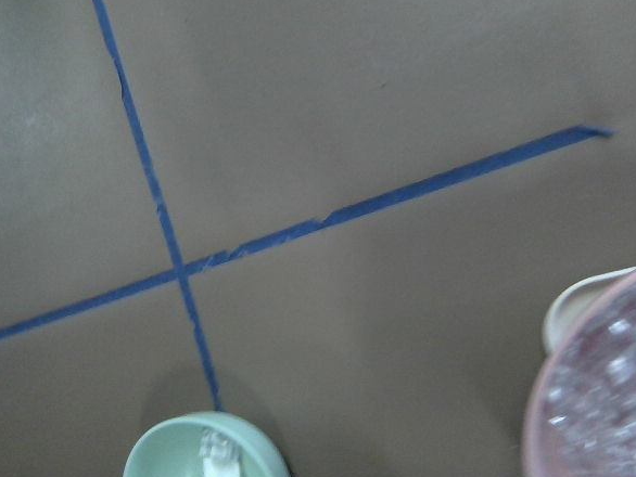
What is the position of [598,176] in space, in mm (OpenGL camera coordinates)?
(170, 38, -306)

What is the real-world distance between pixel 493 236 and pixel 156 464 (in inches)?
11.94

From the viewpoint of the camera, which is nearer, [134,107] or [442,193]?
[442,193]

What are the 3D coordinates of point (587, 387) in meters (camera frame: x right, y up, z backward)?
(0.138, -0.076, -0.260)

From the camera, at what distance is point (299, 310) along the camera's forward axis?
0.378 metres

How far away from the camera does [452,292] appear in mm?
340

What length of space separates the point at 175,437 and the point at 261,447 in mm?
79

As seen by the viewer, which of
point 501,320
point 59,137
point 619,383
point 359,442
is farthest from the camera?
point 59,137

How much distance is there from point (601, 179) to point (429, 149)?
10.5 cm

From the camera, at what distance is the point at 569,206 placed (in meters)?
0.312

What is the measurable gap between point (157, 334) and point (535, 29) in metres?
0.360

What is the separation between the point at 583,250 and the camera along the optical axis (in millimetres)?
312

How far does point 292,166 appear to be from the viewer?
0.371 metres

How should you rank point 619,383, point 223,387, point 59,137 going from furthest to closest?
point 59,137 > point 223,387 > point 619,383

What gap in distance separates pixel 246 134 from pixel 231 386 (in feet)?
0.654

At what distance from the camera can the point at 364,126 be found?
35.1 centimetres

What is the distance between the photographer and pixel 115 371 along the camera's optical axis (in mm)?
441

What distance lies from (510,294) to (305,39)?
227 millimetres

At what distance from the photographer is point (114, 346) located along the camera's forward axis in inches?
17.29

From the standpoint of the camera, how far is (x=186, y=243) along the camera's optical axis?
406 mm

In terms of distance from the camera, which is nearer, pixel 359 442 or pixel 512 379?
pixel 512 379

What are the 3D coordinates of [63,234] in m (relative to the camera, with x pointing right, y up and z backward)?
(-0.230, 0.003, -0.450)

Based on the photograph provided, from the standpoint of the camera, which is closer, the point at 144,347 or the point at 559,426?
the point at 559,426
